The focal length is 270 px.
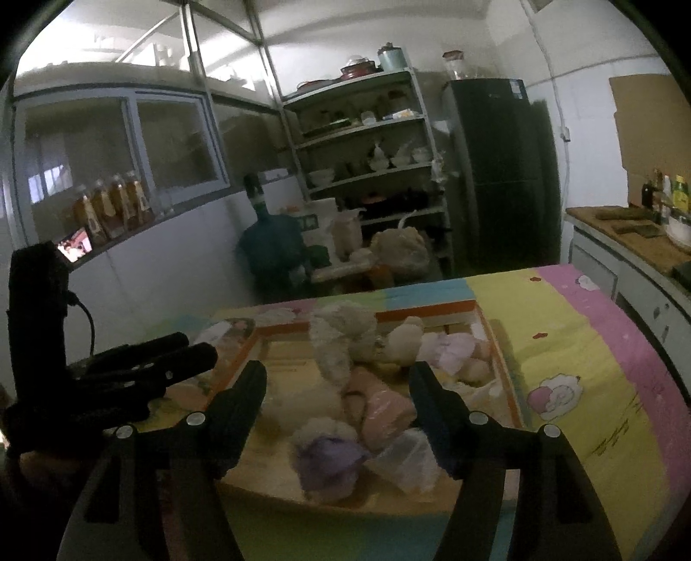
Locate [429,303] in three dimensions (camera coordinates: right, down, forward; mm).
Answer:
(130, 12, 371)

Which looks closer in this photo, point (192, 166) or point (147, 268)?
point (147, 268)

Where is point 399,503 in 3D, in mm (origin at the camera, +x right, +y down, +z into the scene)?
(42, 147, 141)

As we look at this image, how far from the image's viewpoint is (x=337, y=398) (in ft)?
0.687

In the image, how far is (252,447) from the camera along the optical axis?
22.0 cm

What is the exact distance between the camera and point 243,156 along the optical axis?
4.394ft

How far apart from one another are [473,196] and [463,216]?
15.38 inches

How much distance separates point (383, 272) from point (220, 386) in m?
0.811

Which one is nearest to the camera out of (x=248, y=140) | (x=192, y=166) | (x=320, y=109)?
(x=192, y=166)

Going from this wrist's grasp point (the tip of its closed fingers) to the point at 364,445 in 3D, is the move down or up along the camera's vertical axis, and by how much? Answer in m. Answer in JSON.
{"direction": "down", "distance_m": 0.077}

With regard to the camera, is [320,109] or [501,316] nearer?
[501,316]

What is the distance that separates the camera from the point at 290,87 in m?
1.768

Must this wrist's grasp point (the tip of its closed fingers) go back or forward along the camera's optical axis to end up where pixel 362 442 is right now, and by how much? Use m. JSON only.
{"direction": "forward", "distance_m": 0.049}

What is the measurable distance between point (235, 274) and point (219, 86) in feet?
4.074

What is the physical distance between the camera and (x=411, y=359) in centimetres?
24.1

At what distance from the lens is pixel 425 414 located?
8.9cm

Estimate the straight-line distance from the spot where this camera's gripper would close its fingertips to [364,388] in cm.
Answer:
10.2

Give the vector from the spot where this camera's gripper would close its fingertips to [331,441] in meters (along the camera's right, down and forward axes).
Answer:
(-0.008, 0.071, 0.045)

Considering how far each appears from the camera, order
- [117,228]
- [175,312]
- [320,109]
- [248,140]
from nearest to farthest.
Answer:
[117,228] → [175,312] → [248,140] → [320,109]

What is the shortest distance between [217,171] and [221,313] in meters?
0.923

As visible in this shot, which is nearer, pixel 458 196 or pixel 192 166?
pixel 192 166

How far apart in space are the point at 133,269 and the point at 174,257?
0.173m

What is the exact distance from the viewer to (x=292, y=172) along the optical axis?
5.858 ft

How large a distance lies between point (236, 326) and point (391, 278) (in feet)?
2.478

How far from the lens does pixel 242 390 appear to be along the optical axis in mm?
91

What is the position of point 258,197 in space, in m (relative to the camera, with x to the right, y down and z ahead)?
(-0.331, -0.395, 1.002)

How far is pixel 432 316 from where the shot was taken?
0.995 feet
